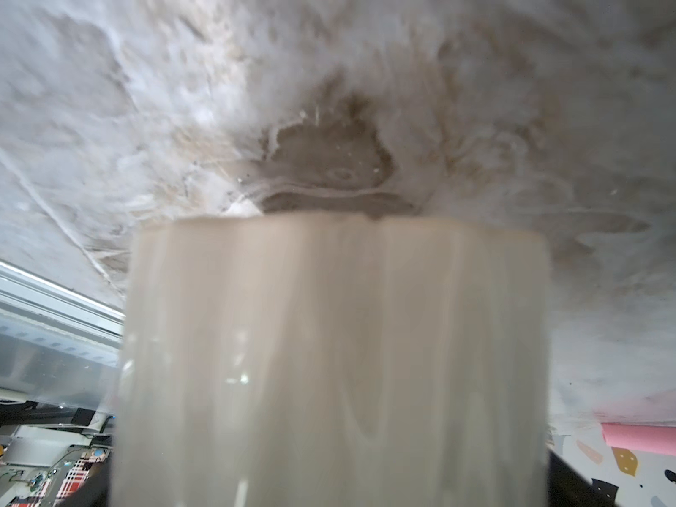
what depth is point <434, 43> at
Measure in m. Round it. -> About 0.06 metres
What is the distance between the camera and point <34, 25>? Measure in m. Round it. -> About 0.06 metres
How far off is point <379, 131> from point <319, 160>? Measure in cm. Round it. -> About 2 centimetres
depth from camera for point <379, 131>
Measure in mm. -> About 79 millimetres
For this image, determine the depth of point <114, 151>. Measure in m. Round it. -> About 0.09 metres
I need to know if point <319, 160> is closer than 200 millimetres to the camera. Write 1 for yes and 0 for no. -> 1
